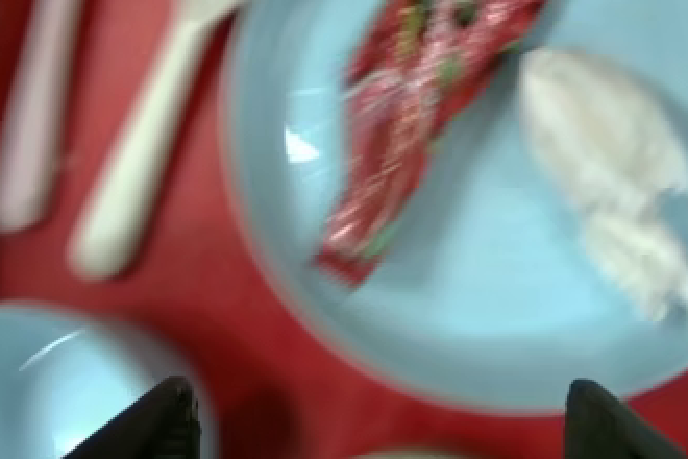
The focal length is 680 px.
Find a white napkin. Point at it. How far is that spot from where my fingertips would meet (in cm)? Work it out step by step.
Where the fingertips would meet: pixel (377, 409), depth ≈ 9.5 cm
White napkin: pixel (616, 184), depth ≈ 19.5 cm
Forward = object depth - fingertip depth = 19.5 - 9.5 = 10.0 cm
Right of the fingertips ≈ 6.9 cm
Down from the fingertips ≈ -2.8 cm
Total distance = √(forward² + right² + down²) = √(10.0² + 6.9² + (-2.8)²) = 12.5 cm
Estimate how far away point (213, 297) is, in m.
0.251
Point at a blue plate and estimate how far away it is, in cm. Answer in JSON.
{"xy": [530, 307], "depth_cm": 22.3}
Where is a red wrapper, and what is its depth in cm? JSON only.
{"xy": [436, 59], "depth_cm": 22.3}
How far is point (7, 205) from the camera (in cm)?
26.3
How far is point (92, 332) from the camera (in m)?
0.225
